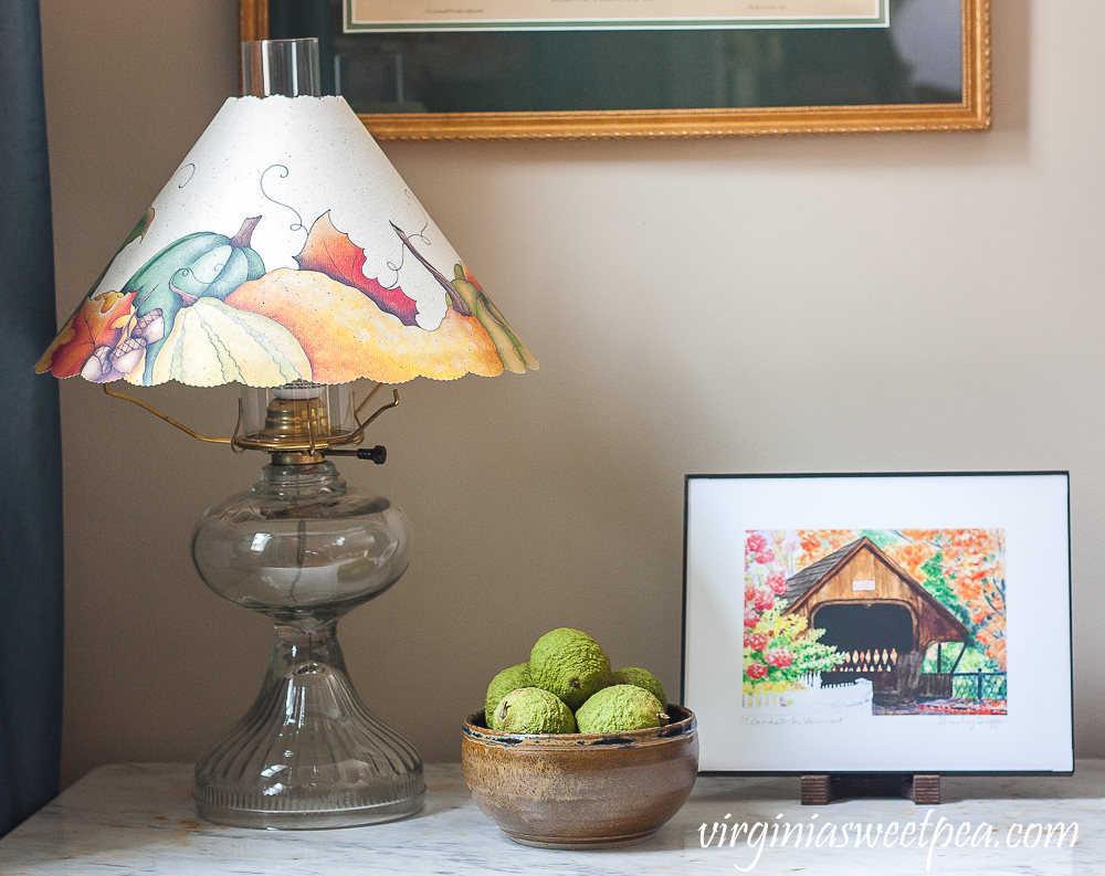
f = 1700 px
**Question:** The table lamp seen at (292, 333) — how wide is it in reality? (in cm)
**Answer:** 30.1 centimeters

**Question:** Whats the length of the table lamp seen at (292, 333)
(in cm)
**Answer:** 47.5 centimeters

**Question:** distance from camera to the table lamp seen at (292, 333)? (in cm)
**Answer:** 96.6 centimeters

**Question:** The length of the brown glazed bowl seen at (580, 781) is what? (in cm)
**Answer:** 13.5 centimeters

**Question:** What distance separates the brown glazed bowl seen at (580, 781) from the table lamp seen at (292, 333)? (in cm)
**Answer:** 30.9 centimeters

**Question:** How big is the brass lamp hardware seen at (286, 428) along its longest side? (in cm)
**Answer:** 18.3 centimeters

